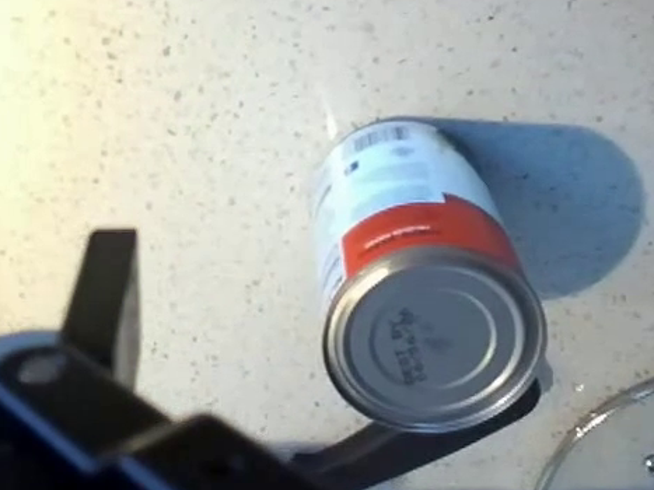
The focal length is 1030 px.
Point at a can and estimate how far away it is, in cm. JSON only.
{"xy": [432, 307], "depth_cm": 33.7}
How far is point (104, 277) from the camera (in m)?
0.14
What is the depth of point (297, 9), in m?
0.41
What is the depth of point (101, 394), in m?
0.11
